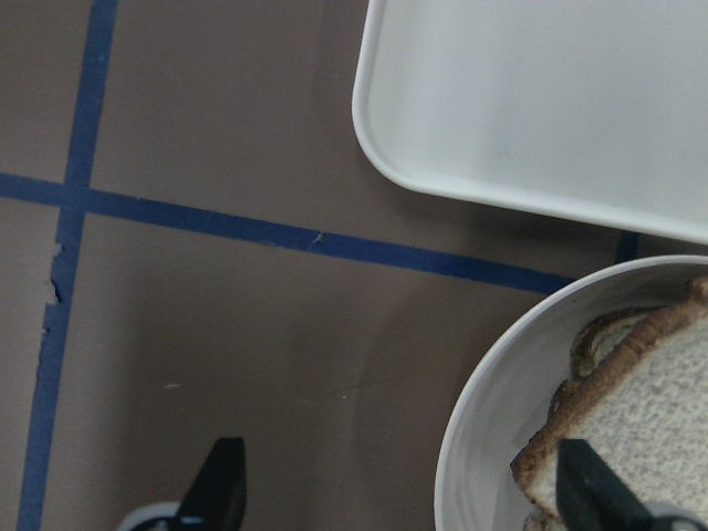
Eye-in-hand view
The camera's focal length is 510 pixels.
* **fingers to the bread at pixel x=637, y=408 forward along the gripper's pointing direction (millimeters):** 11
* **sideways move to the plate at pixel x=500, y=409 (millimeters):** right 41
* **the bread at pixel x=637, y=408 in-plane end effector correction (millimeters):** right 82, up 9
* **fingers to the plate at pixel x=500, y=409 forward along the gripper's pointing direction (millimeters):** 30
